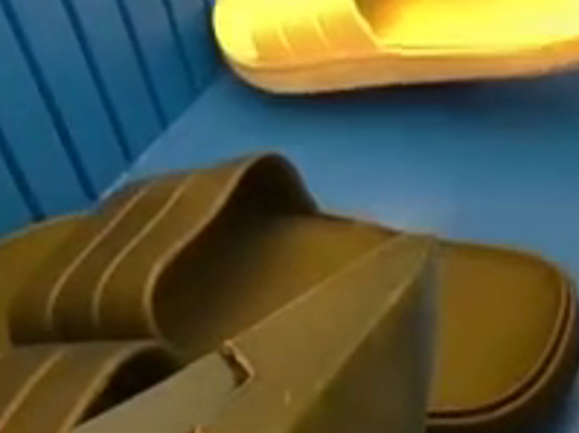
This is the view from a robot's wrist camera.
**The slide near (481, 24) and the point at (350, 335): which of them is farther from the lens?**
The slide near (481, 24).

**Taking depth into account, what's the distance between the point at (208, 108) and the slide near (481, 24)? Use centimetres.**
Looks like 18.2 centimeters.

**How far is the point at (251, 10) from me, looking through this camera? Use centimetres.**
Approximately 50.3 centimeters.

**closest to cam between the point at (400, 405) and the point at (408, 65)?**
The point at (400, 405) is nearer.

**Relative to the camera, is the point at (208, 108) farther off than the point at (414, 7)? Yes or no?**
yes

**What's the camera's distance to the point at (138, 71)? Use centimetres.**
Its depth is about 50.9 centimeters.

